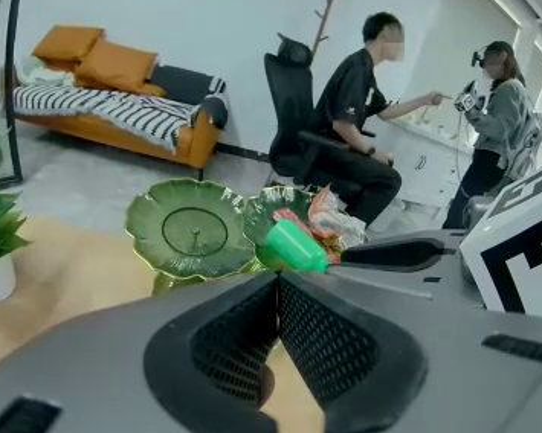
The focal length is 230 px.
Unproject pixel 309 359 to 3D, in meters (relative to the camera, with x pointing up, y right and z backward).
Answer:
(-0.060, 0.015, -0.093)

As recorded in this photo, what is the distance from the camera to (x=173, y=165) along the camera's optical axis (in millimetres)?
1600

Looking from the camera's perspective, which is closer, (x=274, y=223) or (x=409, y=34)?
(x=274, y=223)

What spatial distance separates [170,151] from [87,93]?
79.8cm

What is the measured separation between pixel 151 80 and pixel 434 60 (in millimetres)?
2560

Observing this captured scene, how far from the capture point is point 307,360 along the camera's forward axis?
0.09 meters

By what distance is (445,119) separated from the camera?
184.0 cm

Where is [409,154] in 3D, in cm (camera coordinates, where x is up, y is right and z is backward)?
(44.9, 111.2, -162.8)

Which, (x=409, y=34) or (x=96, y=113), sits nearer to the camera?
(x=96, y=113)

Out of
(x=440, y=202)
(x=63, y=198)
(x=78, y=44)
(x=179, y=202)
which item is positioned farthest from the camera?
(x=440, y=202)

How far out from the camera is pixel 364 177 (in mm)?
1101

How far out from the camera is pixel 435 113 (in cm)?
180.7

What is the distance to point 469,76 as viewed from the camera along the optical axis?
167.8 cm

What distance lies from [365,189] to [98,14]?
7.876 feet

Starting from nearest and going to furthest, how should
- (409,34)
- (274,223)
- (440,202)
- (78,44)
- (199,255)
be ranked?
(274,223), (199,255), (78,44), (409,34), (440,202)

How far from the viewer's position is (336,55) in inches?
60.61

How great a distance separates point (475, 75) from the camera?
1.67 m

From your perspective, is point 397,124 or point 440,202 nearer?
point 397,124

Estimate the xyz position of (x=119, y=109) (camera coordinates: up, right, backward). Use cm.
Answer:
(62.7, -96.5, -119.9)

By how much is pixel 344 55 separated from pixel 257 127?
3.207 ft

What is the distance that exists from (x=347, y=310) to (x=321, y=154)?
1.09 m

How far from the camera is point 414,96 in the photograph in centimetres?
177.6

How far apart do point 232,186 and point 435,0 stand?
2482mm
